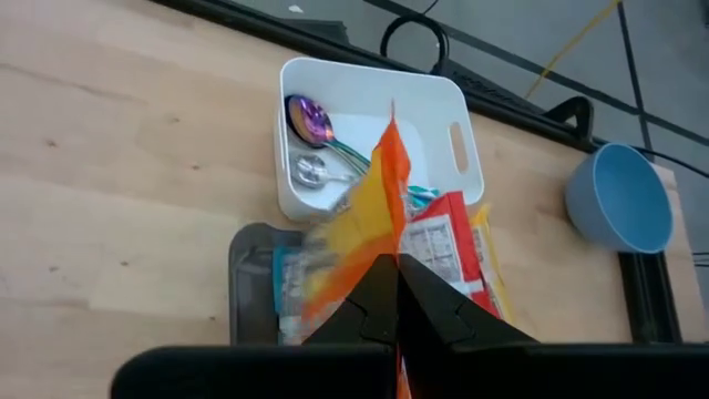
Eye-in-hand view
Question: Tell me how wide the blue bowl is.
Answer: 146 mm

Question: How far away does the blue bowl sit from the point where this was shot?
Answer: 516 mm

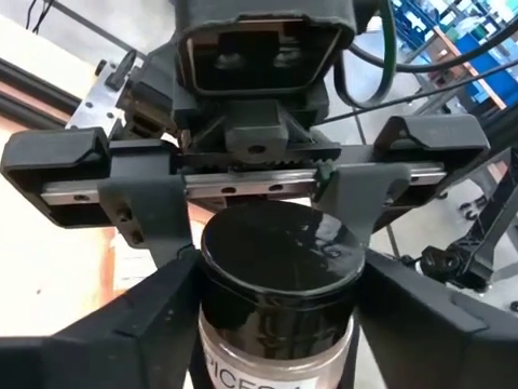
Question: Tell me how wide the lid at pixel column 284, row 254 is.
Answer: 36 mm

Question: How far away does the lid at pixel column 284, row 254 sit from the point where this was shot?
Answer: 91 mm

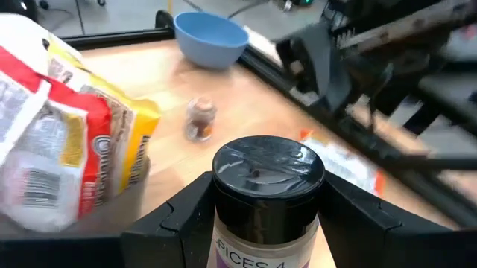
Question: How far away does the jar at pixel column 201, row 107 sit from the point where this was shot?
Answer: 321 mm

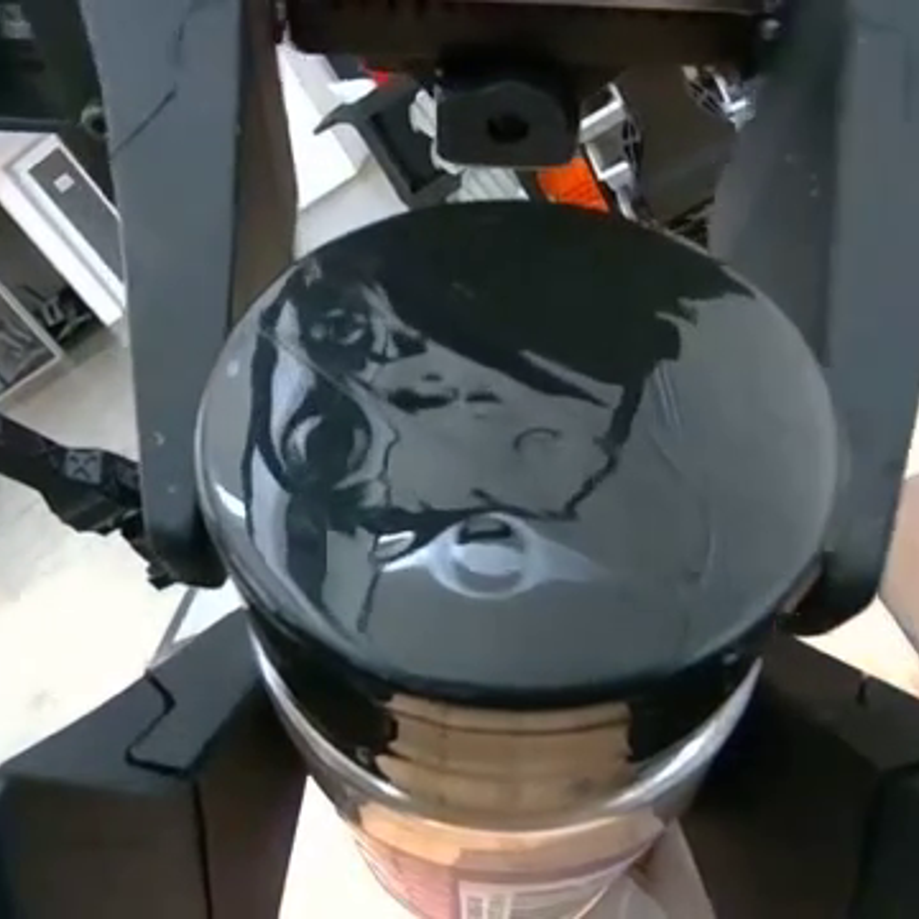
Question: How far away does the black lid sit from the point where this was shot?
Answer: 54 mm

